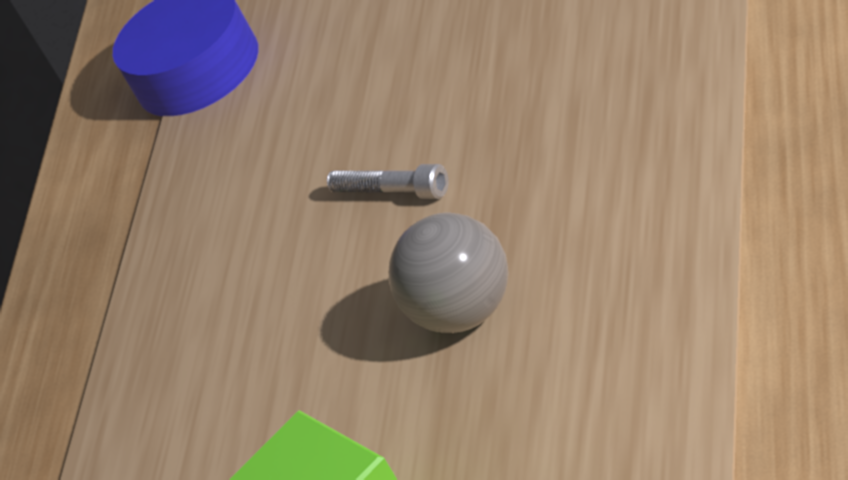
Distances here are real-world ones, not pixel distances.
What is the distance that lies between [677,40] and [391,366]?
0.549 feet

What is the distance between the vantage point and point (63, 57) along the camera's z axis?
9.203 ft

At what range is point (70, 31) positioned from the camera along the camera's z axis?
283.9 centimetres

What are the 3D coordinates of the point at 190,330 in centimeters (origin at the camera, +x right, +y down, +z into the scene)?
(-8.3, 3.2, 88.4)

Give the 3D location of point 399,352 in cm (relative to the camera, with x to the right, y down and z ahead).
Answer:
(-0.8, 3.8, 83.3)

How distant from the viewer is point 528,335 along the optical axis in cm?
81.4

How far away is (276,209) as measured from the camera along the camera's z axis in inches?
36.05

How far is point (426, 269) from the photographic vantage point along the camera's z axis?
802 millimetres

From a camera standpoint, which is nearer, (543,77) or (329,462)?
(329,462)

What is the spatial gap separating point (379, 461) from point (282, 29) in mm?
309

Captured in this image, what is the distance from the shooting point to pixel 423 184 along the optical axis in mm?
876

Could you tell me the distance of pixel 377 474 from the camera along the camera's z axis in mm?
734

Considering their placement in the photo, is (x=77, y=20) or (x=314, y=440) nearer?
(x=314, y=440)

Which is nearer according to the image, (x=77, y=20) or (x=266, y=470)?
(x=266, y=470)

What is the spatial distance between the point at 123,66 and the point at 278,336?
0.17m

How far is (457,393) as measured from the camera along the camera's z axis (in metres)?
0.81
